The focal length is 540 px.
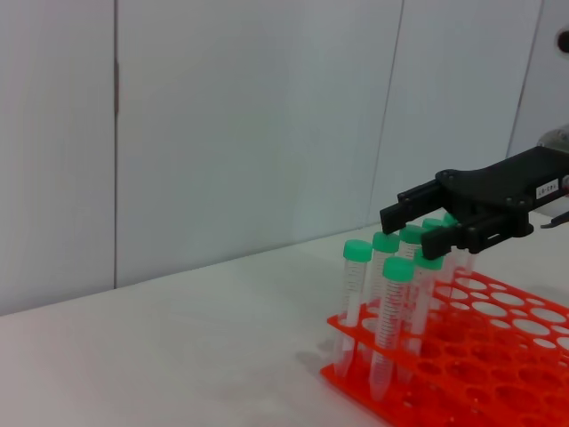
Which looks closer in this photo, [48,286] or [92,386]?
[92,386]

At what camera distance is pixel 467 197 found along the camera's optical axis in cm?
37.6

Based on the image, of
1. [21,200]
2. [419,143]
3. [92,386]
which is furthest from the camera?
[419,143]

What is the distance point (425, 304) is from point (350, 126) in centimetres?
35.9

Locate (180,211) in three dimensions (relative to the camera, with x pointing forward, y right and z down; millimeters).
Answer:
(588, -107, -5)

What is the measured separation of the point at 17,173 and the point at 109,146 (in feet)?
0.277

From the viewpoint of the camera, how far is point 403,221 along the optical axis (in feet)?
1.350

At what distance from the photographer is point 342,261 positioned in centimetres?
67.6

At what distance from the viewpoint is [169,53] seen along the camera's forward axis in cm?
52.6

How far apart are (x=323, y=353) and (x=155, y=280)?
7.91 inches

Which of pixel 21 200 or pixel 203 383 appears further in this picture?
pixel 21 200

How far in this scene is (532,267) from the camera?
72.8cm

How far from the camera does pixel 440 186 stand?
40.5 cm

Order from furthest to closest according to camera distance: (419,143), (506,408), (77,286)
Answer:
(419,143) → (77,286) → (506,408)

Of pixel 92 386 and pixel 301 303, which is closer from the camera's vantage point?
pixel 92 386

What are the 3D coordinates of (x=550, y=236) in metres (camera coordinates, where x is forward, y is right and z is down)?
(0.864, 0.430, 0.032)

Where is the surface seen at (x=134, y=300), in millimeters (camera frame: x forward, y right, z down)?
(528, -139, 82)

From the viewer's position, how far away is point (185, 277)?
0.588m

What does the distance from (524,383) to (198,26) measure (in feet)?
1.383

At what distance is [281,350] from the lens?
1.556 feet

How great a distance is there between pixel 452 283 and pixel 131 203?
0.324m

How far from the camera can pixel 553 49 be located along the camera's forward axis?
939mm

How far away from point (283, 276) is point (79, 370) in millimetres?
257
